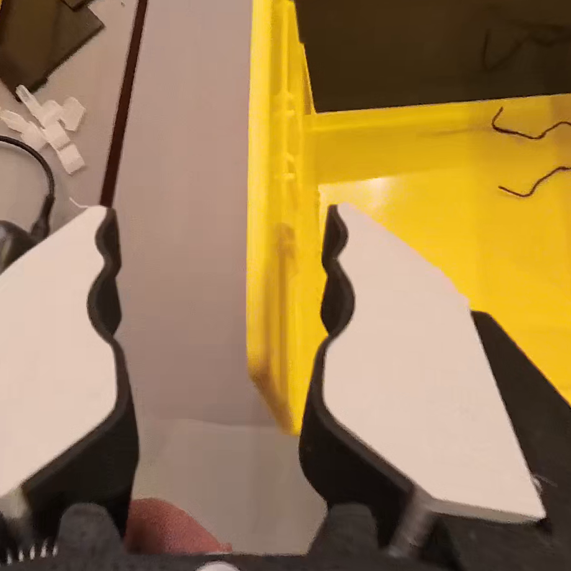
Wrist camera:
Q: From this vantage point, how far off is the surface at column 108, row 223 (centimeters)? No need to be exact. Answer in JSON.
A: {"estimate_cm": 11}
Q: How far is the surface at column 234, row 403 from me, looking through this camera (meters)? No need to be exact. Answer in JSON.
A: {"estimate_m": 0.22}
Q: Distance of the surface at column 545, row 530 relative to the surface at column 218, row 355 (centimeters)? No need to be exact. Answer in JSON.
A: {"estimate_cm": 17}
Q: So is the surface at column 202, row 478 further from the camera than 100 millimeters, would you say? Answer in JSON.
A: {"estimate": true}
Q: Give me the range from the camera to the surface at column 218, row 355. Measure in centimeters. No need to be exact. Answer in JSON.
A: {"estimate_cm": 23}
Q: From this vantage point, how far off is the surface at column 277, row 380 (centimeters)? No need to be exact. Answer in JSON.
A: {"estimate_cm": 13}
